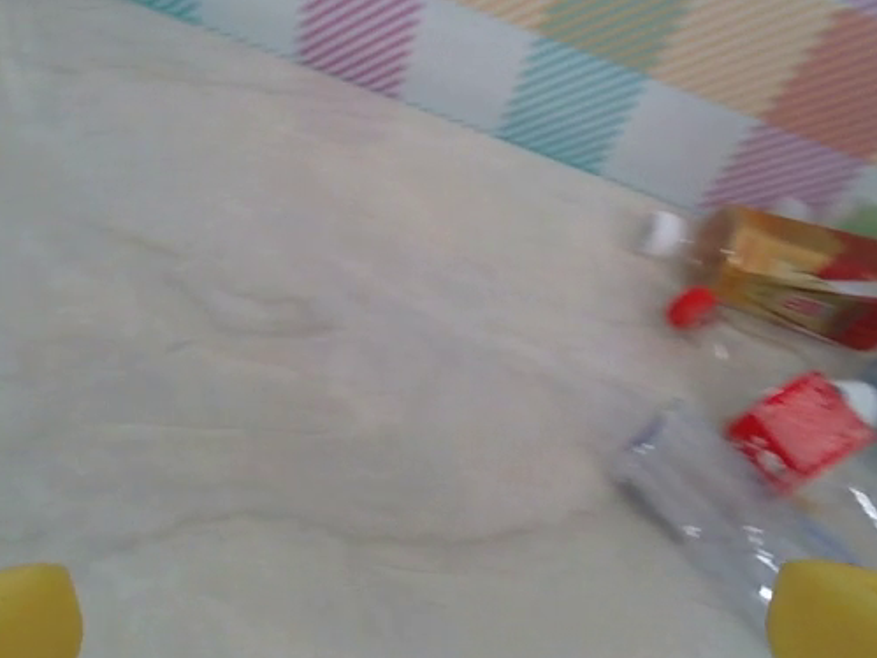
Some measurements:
Prompt: If the red cap at column 691, row 310 were pushed directly away from the centre of the photo, which way would it move in the image, left or right?
Response: right

Prompt: To wedge a folded napkin into the gap between the red label at column 800, row 430 and the white cap at column 663, row 233, which side of the red label at column 800, row 430 should it go against, from the camera's view: left or right?
Response: left

Prompt: In a right-to-left scan of the image, is the white cap at column 663, row 233 met before or after the midpoint?
Response: before

Prompt: Moving sideways at a steady speed, the red cap at column 691, row 310 would exit the picture quickest by heading which way, left or right?
Response: right

